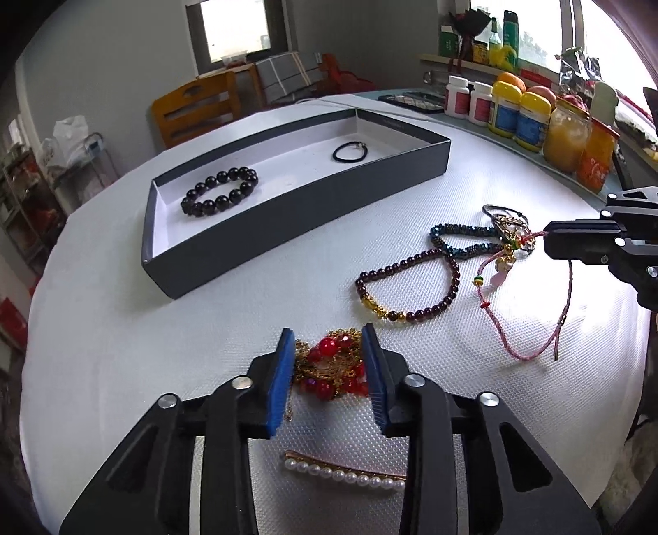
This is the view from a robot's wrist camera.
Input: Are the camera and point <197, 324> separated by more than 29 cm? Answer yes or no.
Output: No.
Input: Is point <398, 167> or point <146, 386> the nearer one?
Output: point <146, 386>
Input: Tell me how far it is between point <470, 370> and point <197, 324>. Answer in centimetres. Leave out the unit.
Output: 16.9
